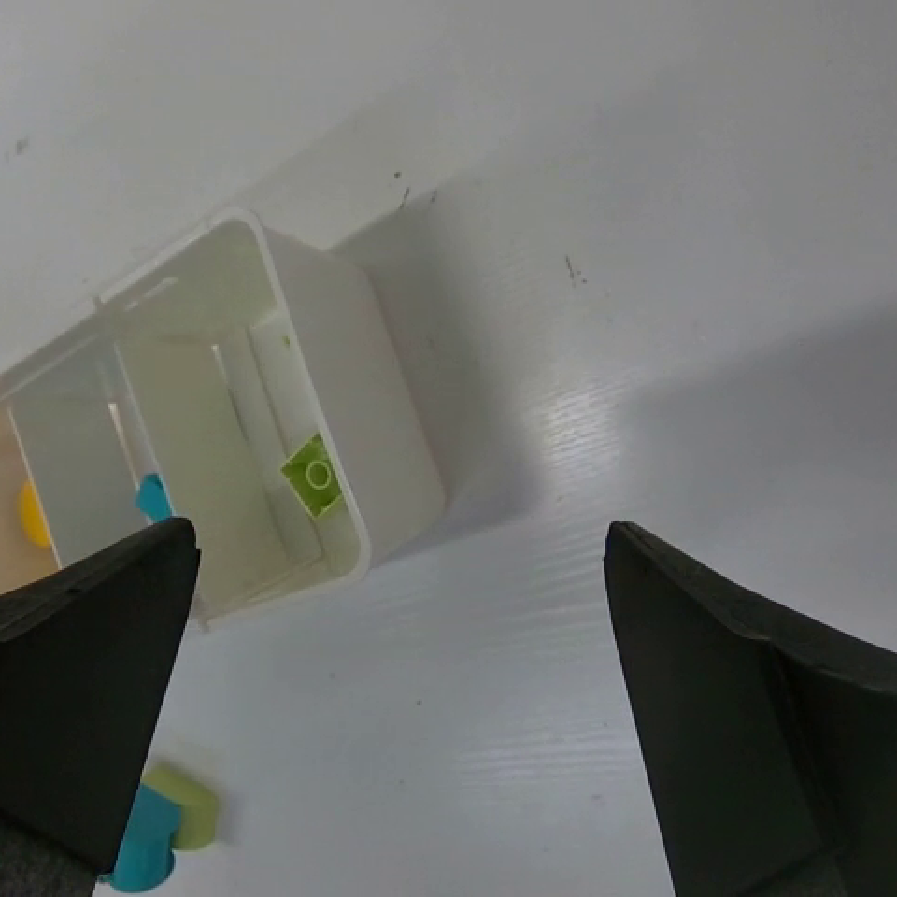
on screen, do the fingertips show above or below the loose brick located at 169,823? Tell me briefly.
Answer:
In the picture, the fingertips are above the loose brick located at 169,823.
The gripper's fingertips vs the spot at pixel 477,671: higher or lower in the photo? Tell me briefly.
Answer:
In the photo, the gripper's fingertips appear higher than the spot at pixel 477,671.
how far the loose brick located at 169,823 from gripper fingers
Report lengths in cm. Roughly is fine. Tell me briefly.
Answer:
About 35 centimeters from the loose brick located at 169,823.
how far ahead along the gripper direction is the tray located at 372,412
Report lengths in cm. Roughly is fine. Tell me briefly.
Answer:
I'd say 12 centimeters.
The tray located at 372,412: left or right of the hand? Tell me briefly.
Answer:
Going by the photo, left.
